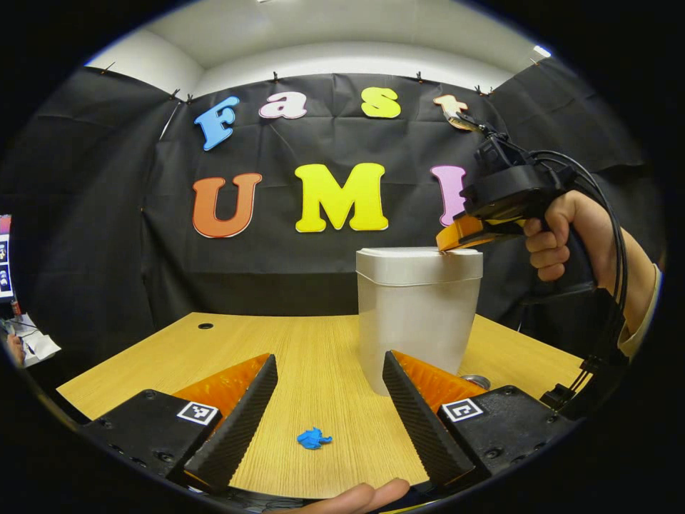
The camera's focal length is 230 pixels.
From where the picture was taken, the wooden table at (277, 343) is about 52.4 centimeters away.
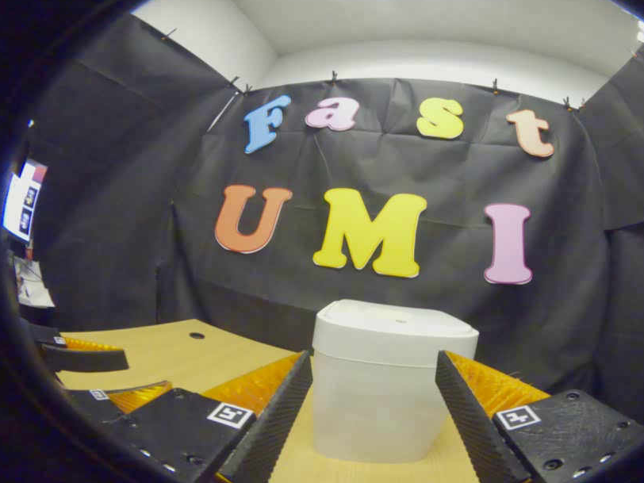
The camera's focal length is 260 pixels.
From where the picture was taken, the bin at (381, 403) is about 23.6 centimeters away.
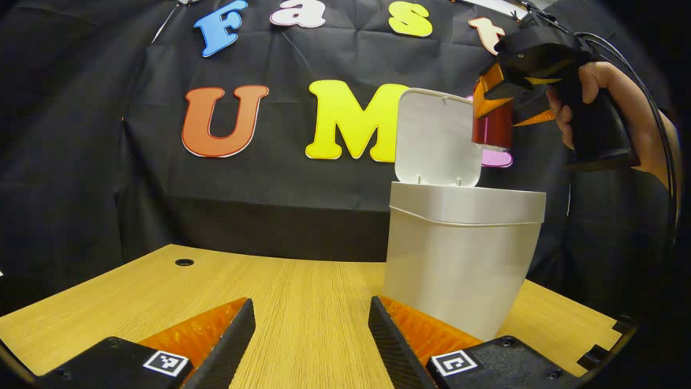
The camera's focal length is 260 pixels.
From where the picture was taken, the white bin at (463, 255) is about 23.7 centimeters away.
